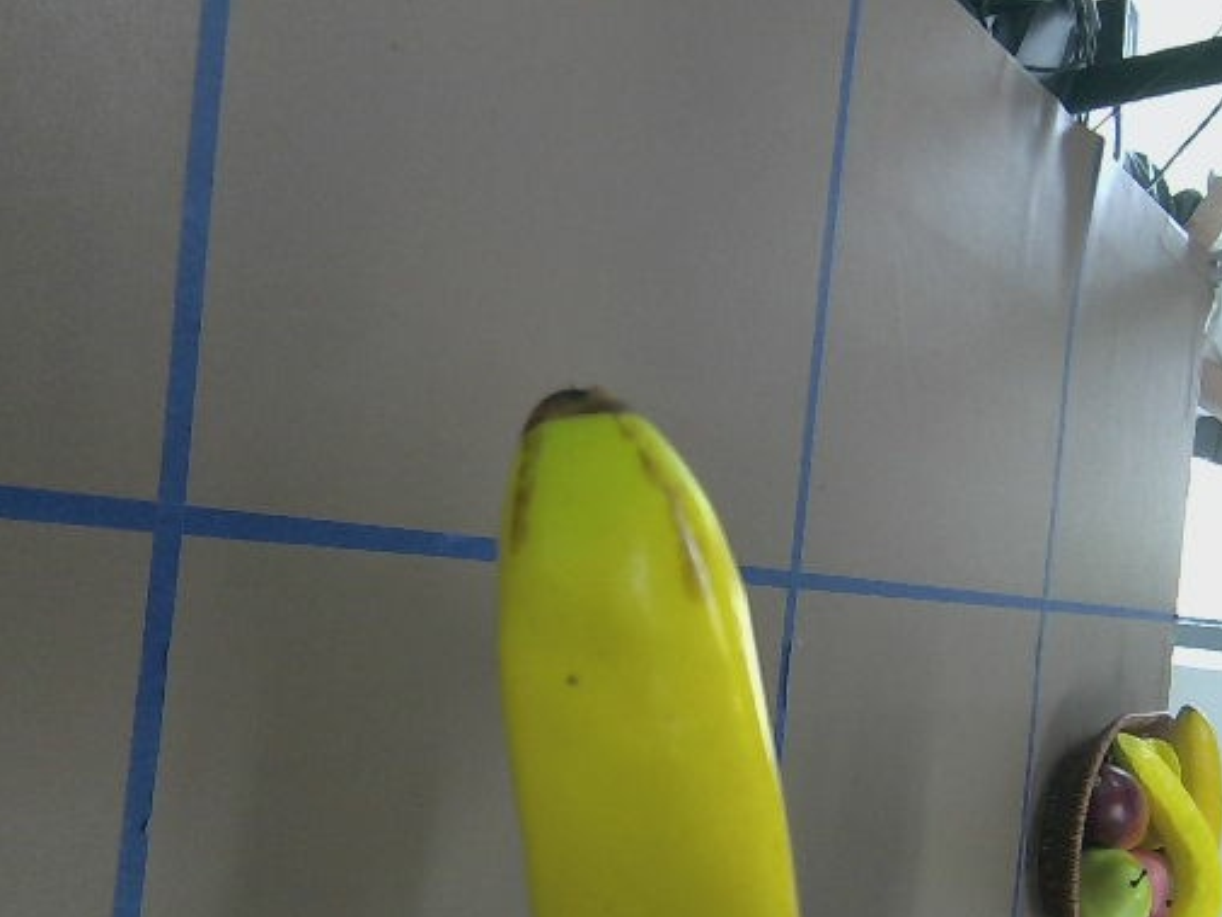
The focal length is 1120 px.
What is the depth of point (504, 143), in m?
0.466
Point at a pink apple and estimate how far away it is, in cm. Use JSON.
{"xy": [1116, 804], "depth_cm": 95.0}
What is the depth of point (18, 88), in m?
0.328
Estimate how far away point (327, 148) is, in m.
0.405
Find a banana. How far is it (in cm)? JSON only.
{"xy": [1194, 852], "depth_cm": 98.2}
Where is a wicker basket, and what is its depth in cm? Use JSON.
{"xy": [1063, 811], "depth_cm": 96.0}
